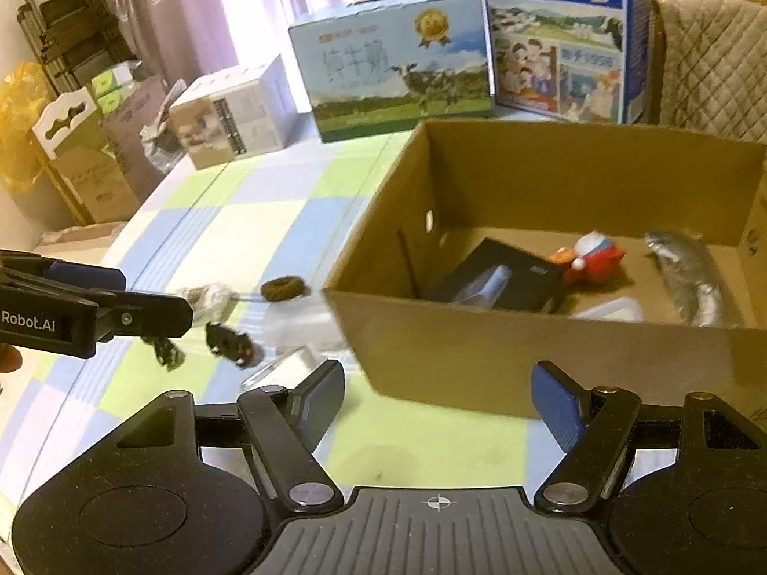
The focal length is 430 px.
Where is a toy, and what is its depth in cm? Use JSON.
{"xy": [595, 257], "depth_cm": 34.8}
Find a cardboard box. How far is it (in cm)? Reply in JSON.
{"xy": [540, 184], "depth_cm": 39.7}
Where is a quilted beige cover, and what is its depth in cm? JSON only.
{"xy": [746, 72], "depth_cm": 50.5}
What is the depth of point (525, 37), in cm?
54.4
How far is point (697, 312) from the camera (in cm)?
28.3
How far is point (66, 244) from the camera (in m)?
1.12
